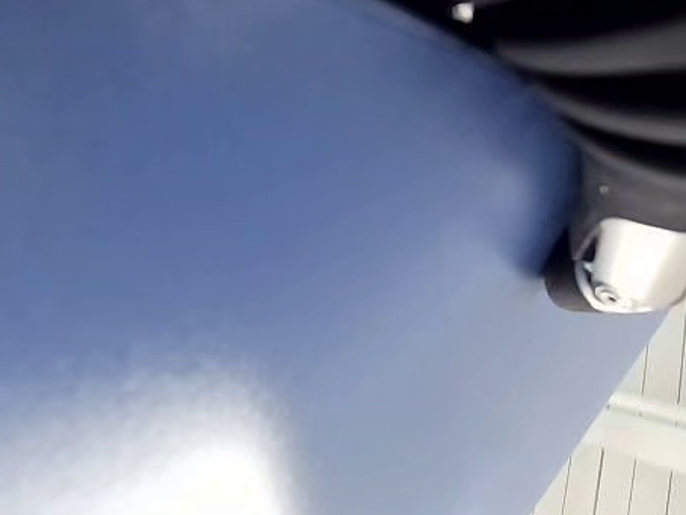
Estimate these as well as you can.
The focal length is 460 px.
**Question:** the depth at the spot at <265, 308>?
A) 5.5 cm
B) 7.7 cm
C) 3.9 cm
**Answer:** B)

**Question:** From the viewpoint of this shot, is the spot at <319, 494> under 20 cm away?
A) Yes
B) No
**Answer:** A)

**Question:** Can you tell if the spot at <148, 511> is closer to the camera than the spot at <393, 59>?
A) Yes
B) No
**Answer:** B)

